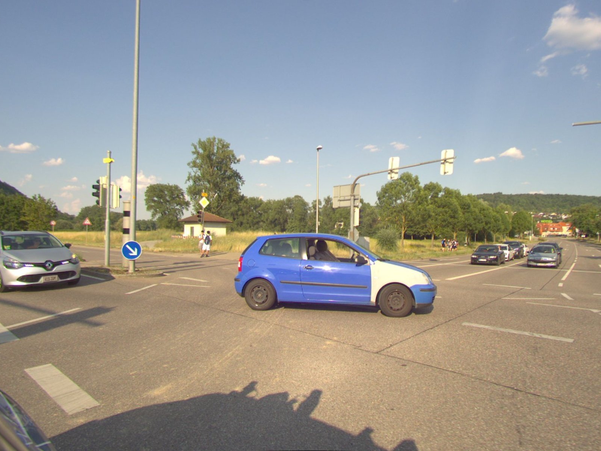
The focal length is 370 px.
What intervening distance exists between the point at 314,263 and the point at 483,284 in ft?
27.5

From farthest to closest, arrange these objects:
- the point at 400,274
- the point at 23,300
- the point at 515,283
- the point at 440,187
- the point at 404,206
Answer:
the point at 440,187
the point at 404,206
the point at 515,283
the point at 23,300
the point at 400,274

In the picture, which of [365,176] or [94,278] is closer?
[94,278]

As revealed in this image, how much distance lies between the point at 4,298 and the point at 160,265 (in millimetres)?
9988

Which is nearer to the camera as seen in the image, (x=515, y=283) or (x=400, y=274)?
(x=400, y=274)

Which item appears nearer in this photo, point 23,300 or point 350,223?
point 23,300

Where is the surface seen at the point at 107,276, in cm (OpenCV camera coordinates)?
(-582, 151, 1154)

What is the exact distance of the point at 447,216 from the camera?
4706cm

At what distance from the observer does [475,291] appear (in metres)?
10.3

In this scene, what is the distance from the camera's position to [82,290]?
30.8ft

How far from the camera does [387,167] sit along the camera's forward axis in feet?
75.3

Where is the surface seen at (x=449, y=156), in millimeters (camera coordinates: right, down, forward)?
(8235, -3713, 20414)

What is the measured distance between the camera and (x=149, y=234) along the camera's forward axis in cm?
7356

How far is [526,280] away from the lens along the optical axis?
13921mm

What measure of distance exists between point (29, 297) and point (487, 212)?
6768cm

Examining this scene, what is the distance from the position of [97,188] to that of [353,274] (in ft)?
37.3

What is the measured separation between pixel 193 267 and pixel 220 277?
16.5 ft

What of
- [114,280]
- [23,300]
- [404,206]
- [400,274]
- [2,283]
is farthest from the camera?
[404,206]

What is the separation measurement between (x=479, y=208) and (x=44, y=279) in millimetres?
66114

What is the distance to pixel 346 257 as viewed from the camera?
662 cm

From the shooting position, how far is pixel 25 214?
79.4 m

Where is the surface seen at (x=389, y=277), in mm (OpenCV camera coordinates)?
(1540, 863, 6406)

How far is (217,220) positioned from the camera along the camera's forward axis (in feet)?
200
